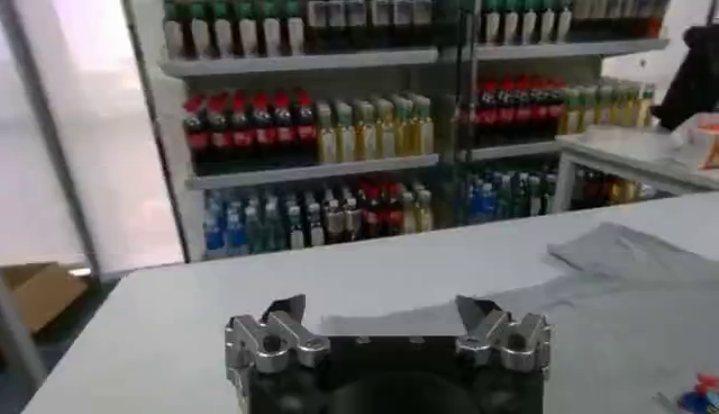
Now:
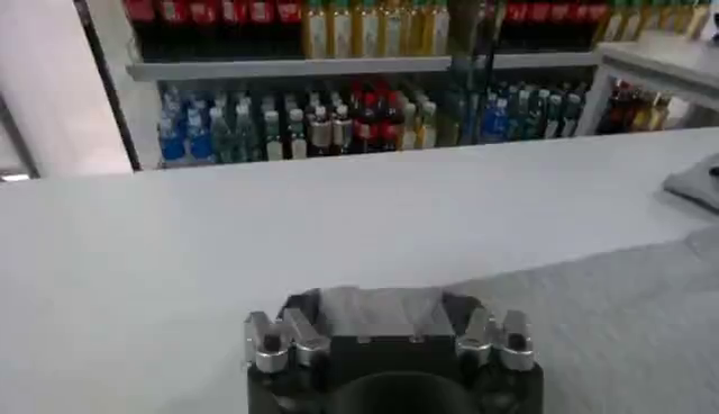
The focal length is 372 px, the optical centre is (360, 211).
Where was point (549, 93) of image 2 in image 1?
[528, 175]
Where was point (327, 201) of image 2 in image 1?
[329, 272]
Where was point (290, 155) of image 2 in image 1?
[309, 241]
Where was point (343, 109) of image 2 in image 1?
[352, 201]
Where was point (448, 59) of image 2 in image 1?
[436, 156]
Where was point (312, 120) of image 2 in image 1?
[327, 211]
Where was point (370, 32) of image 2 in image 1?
[370, 141]
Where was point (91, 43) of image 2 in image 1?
[164, 166]
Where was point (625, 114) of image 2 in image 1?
[601, 187]
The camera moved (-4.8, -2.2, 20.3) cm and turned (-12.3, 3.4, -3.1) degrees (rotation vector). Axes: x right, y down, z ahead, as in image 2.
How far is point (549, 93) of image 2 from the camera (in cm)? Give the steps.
Same point in image 1: (528, 175)
Lens distortion: small
Without the rotation = (528, 175) rotated by (12.3, -3.4, 3.1) degrees = (512, 102)
Parallax in x = 512 − 549 = -37 px
Pixels from centre = 512 − 360 = 152 px
Depth = (focal length × move right − pixels from centre × move ahead) / parallax = (372 × (-4.8) − 152 × 20.3) / (-37) = (-1785.6 − 3085.6) / (-37) = -4871.2 / (-37) = 131.7 cm
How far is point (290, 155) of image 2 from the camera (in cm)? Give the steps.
Same point in image 1: (309, 241)
Lens distortion: small
Without the rotation = (309, 241) rotated by (12.3, -3.4, 3.1) degrees = (286, 157)
Parallax in x = 286 − 290 = -4 px, too small to triangulate
Estimated depth ≈ 117.3 cm
